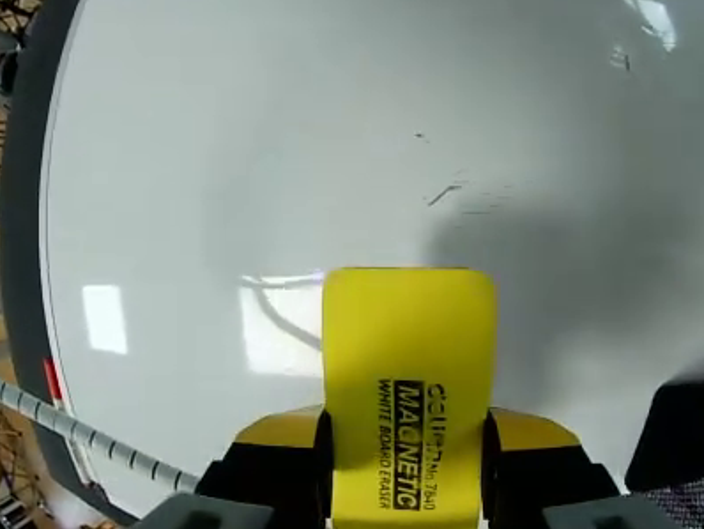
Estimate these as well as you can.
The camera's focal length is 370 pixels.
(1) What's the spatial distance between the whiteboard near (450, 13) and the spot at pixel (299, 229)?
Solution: The actual distance between the whiteboard near (450, 13) and the spot at pixel (299, 229) is close to 13.9 cm.
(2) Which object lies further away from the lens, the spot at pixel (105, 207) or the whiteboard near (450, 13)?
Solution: Comparing the whiteboard near (450, 13) and the spot at pixel (105, 207), the more distant object is the spot at pixel (105, 207).
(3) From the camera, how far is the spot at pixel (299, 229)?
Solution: The spot at pixel (299, 229) sits 18.7 cm from the camera.
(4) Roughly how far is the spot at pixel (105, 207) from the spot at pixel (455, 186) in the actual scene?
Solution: Measured point to point, the spot at pixel (105, 207) and the spot at pixel (455, 186) are 23.6 cm apart.
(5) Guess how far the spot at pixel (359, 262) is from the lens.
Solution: From the look of it, the spot at pixel (359, 262) is 18.0 cm from the camera.
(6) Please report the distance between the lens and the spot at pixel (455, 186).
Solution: The estimated depth of the spot at pixel (455, 186) from the camera is 16.6 cm.
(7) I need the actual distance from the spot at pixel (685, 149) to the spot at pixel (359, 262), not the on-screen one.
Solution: The vector from the spot at pixel (685, 149) to the spot at pixel (359, 262) has a length of 18.6 cm.
